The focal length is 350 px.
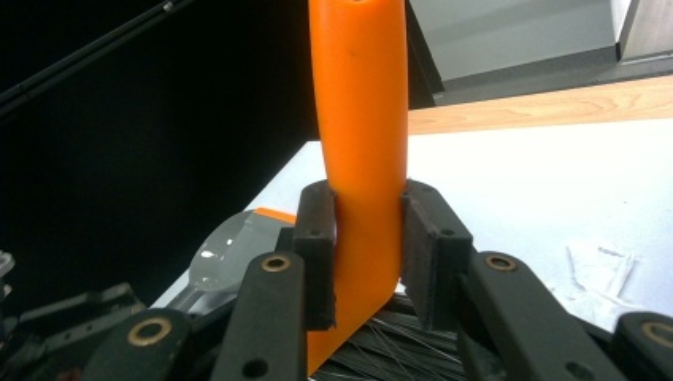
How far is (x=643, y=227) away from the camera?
23.1 cm

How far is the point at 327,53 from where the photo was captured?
0.084 meters

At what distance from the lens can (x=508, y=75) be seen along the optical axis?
1.636 metres

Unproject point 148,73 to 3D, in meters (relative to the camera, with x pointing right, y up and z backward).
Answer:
(-0.455, 0.282, -0.833)

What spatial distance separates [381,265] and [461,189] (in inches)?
10.86

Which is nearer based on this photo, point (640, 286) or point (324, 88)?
point (324, 88)

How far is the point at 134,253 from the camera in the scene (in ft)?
2.724

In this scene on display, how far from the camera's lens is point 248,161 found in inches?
40.33

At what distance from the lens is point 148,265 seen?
854mm

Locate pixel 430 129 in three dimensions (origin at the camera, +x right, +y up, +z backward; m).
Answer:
(0.137, 0.087, -0.496)

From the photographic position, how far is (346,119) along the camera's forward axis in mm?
87

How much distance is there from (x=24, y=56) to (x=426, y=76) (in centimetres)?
148.8

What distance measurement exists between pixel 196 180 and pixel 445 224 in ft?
3.066

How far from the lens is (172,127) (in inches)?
34.35

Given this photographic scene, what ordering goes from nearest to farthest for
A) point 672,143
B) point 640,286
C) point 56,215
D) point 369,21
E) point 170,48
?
point 369,21 < point 640,286 < point 672,143 < point 56,215 < point 170,48

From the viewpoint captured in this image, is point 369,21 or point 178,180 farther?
point 178,180

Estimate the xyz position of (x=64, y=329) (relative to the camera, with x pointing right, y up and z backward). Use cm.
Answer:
(-14.8, -7.6, -18.7)

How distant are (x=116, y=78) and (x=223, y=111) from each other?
259 mm

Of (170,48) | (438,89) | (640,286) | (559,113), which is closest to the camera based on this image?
(640,286)

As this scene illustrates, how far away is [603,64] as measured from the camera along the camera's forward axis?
1.406m

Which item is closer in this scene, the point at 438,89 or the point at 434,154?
the point at 434,154

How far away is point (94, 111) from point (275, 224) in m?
0.582

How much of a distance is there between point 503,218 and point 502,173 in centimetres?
5.9
